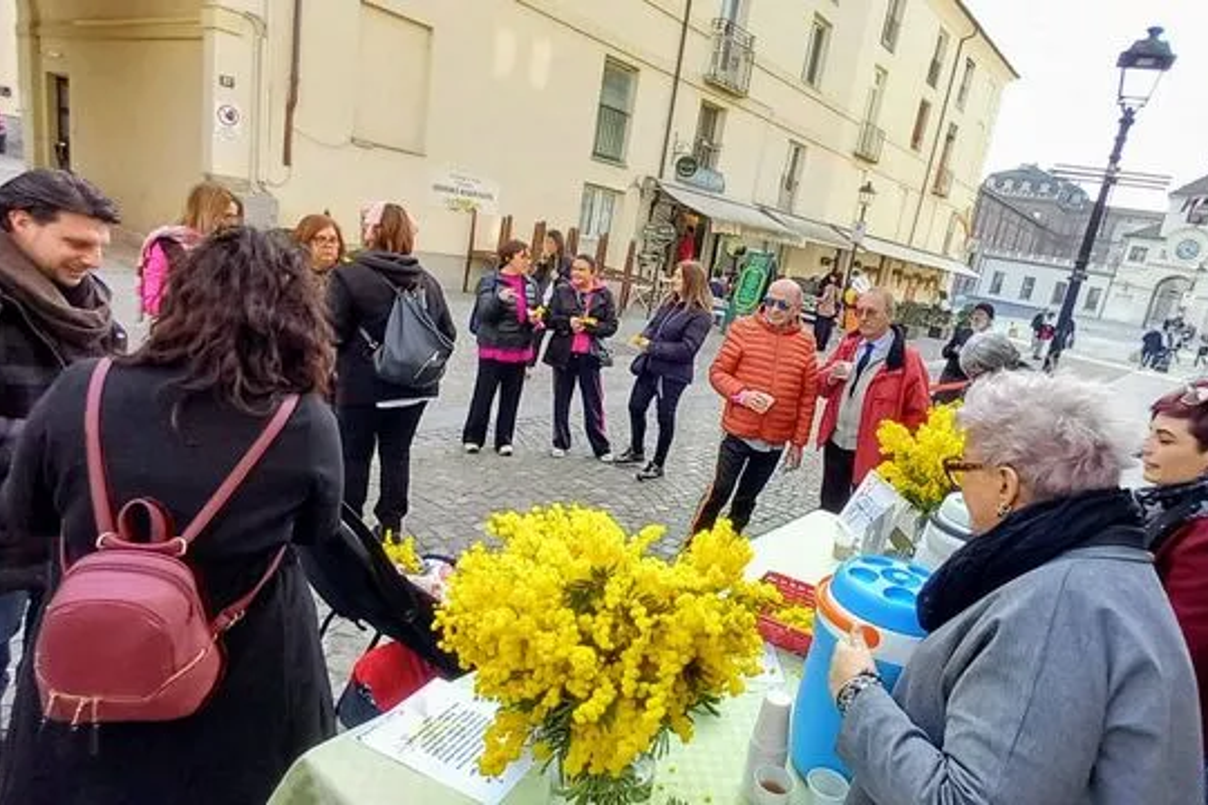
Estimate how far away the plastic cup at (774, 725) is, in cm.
151.1
